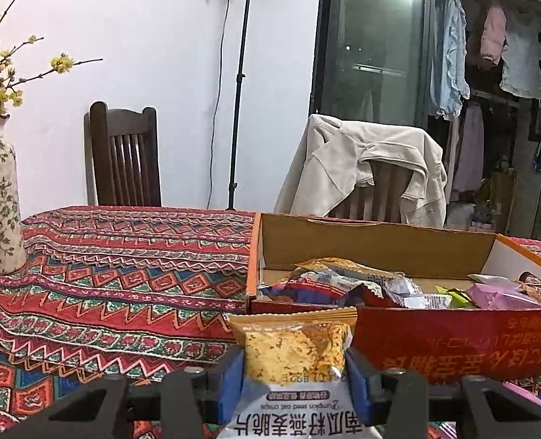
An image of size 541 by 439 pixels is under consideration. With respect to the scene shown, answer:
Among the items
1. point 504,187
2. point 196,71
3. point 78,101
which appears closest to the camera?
point 78,101

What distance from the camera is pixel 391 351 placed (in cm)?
21.6

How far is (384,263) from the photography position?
44.2cm

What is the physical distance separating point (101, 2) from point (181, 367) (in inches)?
35.30

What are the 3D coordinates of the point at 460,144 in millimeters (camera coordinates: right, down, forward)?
(1751, -746, 3058)

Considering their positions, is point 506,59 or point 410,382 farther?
point 506,59

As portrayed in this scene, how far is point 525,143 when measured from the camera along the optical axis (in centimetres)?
325.4

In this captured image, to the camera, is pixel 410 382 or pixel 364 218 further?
pixel 364 218

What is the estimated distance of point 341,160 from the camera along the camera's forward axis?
1229 millimetres

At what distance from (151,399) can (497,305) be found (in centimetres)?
27.5

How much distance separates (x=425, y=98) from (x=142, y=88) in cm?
160.8

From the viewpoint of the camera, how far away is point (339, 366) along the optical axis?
13.1 centimetres

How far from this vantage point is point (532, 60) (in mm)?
2383

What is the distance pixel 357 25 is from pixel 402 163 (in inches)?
47.58

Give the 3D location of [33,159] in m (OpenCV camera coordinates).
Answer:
(-0.457, -0.129, 0.593)

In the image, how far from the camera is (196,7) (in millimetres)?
1459

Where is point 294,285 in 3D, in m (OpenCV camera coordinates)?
(0.019, 0.053, 0.293)

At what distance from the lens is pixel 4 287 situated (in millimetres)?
339

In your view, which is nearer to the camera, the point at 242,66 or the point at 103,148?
the point at 103,148

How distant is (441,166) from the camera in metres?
1.22

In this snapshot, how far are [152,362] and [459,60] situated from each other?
9.457 ft

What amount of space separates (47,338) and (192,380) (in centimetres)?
24.2

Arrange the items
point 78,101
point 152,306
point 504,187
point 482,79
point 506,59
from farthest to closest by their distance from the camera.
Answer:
point 504,187 > point 482,79 > point 506,59 > point 78,101 > point 152,306
